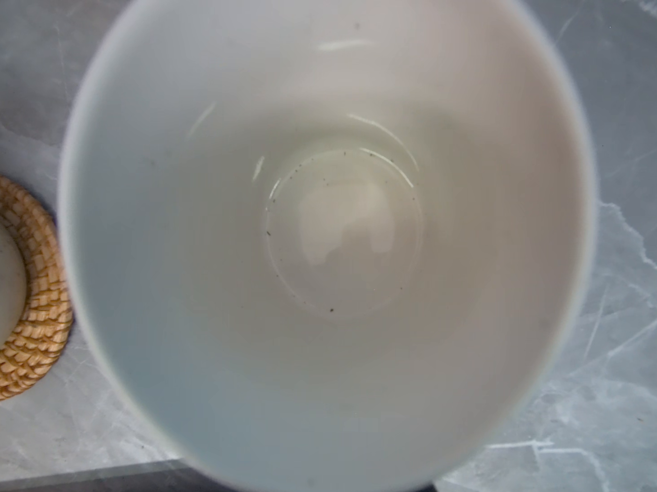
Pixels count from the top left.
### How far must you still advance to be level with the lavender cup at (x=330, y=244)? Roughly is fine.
Roughly 6 centimeters ahead of the tips.

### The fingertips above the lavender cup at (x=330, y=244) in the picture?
No.

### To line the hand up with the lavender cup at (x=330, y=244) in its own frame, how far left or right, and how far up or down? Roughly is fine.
Shift 1 centimeter to the left and 4 centimeters up.

